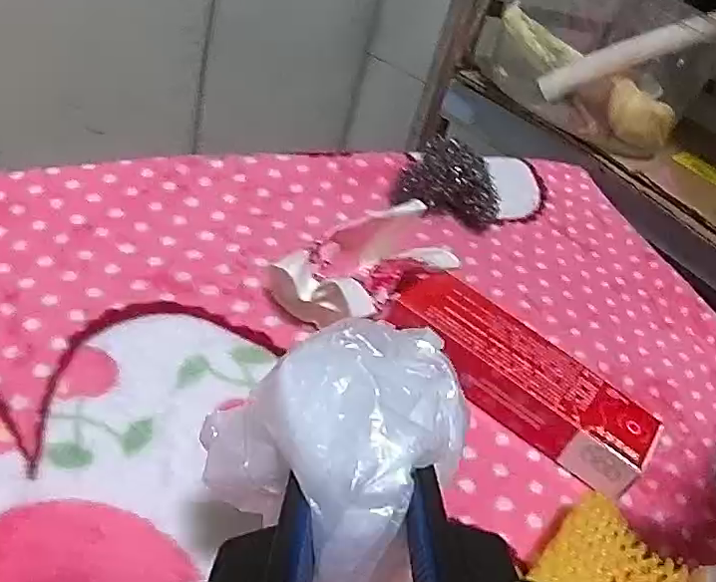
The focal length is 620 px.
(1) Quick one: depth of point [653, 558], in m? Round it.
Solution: ~0.22 m
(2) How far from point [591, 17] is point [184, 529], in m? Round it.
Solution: ~0.56 m
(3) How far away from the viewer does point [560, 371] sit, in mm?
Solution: ~271 mm
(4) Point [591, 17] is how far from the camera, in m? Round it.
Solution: ~0.52 m
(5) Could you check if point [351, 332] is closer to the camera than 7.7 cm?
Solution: no
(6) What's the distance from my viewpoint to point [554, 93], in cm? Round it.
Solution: ~54 cm
